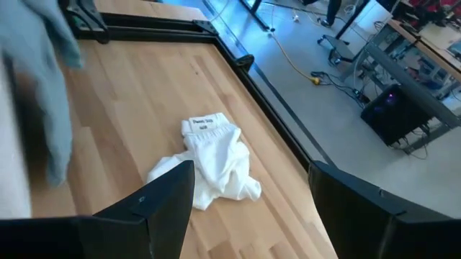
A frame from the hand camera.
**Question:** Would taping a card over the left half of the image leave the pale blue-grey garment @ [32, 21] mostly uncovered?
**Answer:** No.

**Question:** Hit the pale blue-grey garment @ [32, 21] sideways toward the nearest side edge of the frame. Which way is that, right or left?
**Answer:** Left.

